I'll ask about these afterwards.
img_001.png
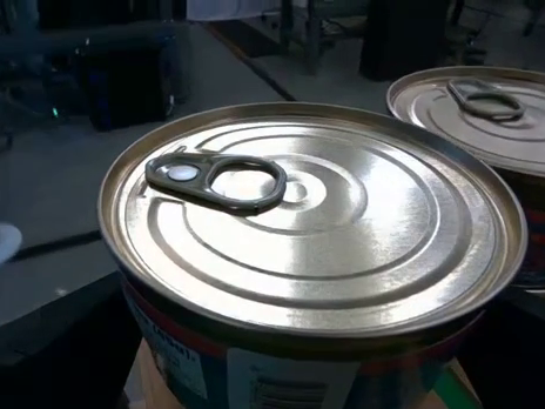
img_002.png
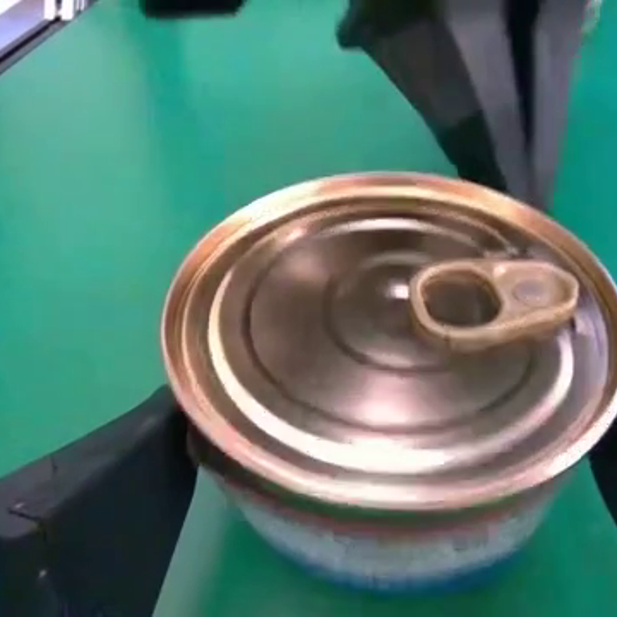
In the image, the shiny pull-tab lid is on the right.
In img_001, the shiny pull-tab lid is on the left.
